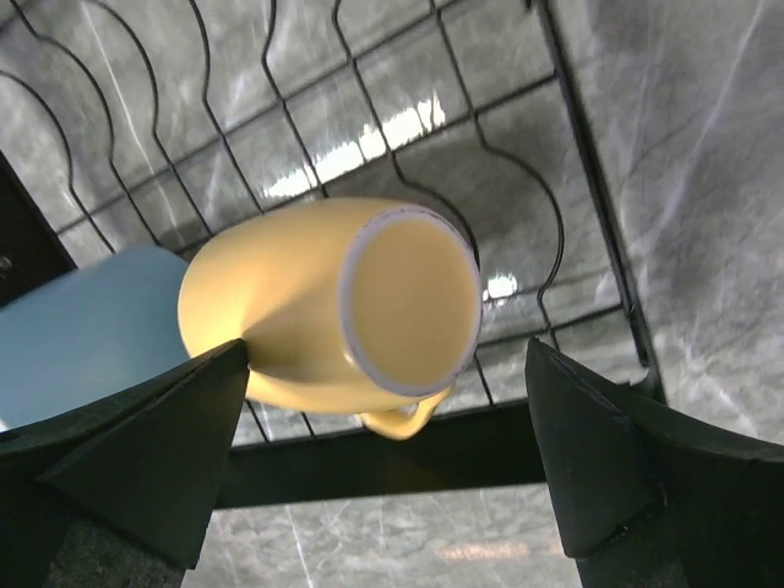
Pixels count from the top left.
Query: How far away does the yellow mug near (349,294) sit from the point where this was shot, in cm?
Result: 13.3 centimeters from the camera.
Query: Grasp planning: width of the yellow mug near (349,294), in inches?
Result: I'd put it at 2.7 inches.
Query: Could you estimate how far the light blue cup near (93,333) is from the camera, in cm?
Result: About 19.9 centimeters.
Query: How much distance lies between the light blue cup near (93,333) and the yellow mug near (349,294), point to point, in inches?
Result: The distance is about 5.2 inches.
